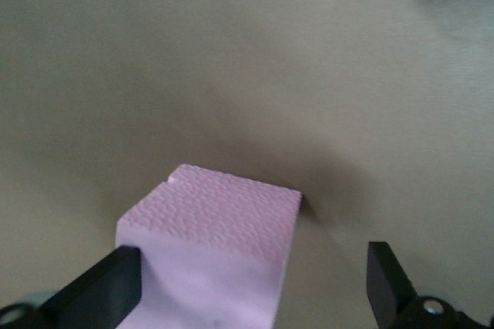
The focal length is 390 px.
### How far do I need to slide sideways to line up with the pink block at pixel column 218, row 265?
left 1.0 centimeters

